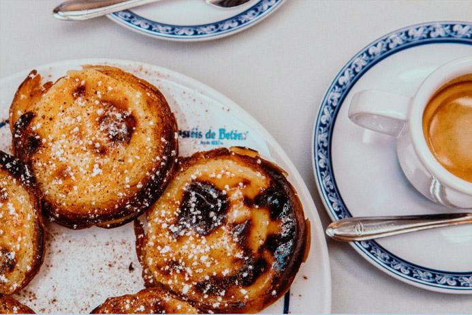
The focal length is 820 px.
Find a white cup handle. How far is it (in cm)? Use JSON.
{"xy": [380, 111], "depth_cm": 34.7}
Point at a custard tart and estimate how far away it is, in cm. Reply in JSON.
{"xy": [225, 233], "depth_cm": 36.8}
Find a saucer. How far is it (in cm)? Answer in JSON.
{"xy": [377, 165], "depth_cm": 39.0}
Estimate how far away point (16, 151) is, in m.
0.378
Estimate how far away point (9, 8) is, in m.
0.424
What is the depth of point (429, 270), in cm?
38.1
